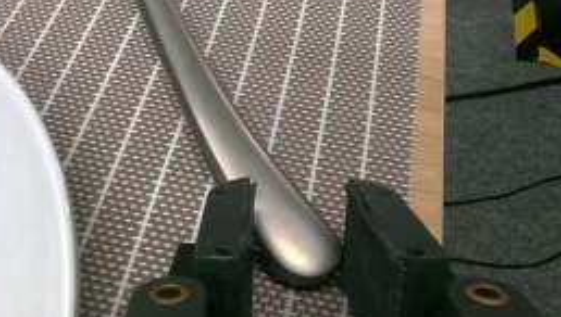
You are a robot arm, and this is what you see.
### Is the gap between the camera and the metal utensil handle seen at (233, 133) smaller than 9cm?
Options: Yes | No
No

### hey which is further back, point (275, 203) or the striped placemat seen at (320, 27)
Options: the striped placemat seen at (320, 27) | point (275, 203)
the striped placemat seen at (320, 27)

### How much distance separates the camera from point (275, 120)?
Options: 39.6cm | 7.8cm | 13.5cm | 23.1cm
13.5cm

